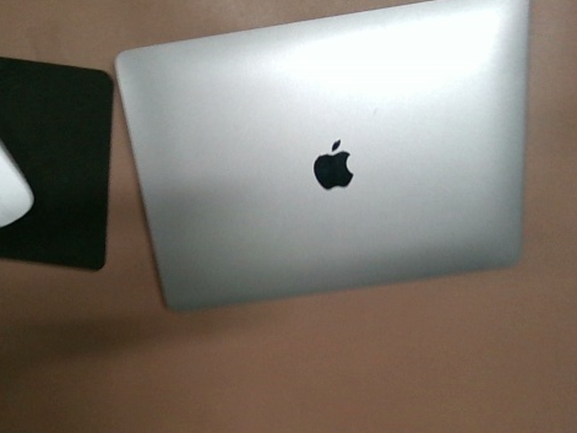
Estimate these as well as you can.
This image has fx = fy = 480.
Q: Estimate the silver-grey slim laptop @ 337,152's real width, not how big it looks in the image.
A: Something like 20.9 centimeters.
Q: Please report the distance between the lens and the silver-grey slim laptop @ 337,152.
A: About 37.0 centimeters from the camera.
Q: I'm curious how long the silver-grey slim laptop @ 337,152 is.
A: 30.2 centimeters end to end.
